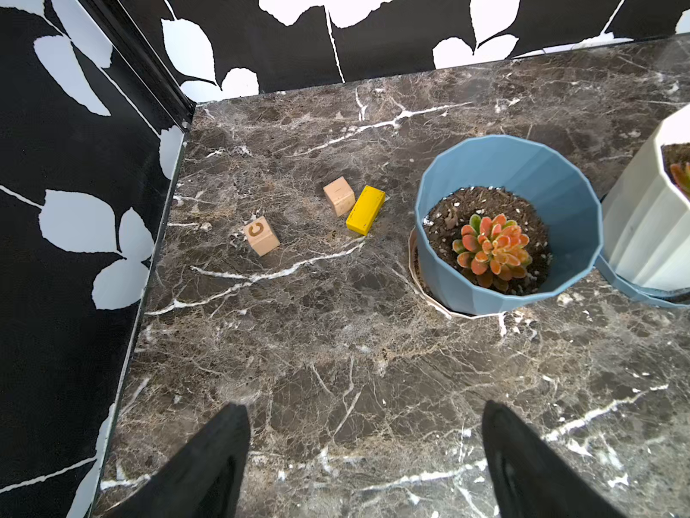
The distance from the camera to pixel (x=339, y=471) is 27.8 cm.
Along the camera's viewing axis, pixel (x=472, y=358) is 29.3 cm out.
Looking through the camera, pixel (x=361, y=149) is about 42.2 cm away.
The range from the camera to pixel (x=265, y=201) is 41.3 cm.
